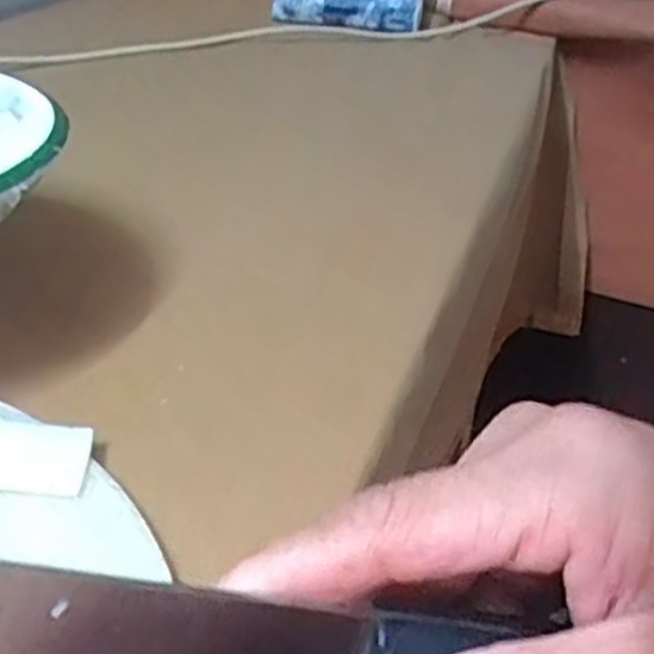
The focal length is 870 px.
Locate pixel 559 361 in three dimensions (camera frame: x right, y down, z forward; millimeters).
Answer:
(337, 50, 1272)

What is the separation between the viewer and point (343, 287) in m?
1.295

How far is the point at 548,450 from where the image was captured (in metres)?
0.154

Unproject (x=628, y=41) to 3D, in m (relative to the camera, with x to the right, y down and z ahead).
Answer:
(0.355, -0.336, 1.015)

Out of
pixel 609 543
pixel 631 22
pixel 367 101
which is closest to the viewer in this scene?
pixel 609 543

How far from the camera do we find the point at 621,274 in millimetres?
1199

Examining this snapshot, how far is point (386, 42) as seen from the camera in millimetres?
1030

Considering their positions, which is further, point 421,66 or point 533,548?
point 421,66

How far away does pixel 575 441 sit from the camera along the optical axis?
153 millimetres

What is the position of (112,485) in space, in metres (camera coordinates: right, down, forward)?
(-0.082, 0.061, 0.334)

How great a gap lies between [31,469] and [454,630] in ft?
0.718

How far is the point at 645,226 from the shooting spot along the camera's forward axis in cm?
116.7

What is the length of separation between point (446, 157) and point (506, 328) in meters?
0.249

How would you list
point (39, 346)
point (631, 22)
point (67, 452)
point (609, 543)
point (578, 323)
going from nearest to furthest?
point (609, 543) → point (67, 452) → point (39, 346) → point (631, 22) → point (578, 323)

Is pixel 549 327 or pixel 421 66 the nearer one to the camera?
pixel 421 66

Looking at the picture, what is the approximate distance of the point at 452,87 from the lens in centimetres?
110.7

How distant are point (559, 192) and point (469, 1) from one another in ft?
0.895

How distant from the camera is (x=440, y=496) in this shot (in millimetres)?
156

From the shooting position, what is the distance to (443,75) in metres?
1.087

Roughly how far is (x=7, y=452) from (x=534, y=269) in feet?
3.027

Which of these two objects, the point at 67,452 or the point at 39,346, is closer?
the point at 67,452

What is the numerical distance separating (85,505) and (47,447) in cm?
3.4

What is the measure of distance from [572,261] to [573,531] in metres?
1.072
